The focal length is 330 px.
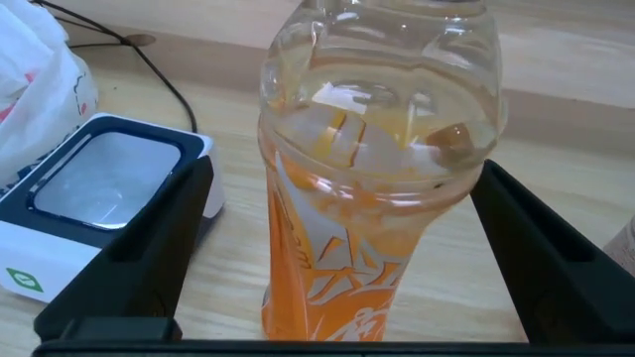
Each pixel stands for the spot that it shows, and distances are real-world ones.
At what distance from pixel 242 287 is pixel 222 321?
0.083ft

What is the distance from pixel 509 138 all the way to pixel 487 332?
0.255 meters

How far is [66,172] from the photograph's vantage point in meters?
0.197

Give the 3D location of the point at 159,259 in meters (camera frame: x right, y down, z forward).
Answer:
(-0.037, 0.019, 0.078)

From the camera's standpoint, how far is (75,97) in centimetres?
28.8

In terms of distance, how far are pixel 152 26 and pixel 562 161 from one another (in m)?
0.601

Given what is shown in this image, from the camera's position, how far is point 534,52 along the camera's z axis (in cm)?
43.6

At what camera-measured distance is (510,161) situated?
35.3 centimetres

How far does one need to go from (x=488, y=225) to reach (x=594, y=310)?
1.71 inches

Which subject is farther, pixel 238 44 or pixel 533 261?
pixel 238 44

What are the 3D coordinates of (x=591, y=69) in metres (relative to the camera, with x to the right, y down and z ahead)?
(0.385, -0.152, 0.441)

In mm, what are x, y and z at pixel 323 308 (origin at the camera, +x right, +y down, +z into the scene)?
(4, 48, 119)

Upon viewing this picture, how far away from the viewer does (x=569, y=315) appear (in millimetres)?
71

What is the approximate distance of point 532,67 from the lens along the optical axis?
45.2 centimetres

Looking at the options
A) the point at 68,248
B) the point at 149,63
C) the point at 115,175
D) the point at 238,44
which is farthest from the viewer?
the point at 238,44

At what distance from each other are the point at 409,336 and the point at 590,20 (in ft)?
1.497

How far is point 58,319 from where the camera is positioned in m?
0.061

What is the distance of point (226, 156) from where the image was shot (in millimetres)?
318

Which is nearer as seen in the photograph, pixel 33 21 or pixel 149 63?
pixel 33 21

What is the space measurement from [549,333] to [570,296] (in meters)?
0.013

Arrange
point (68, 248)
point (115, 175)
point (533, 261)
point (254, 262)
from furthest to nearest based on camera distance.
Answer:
point (254, 262)
point (115, 175)
point (68, 248)
point (533, 261)

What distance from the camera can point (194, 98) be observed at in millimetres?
387
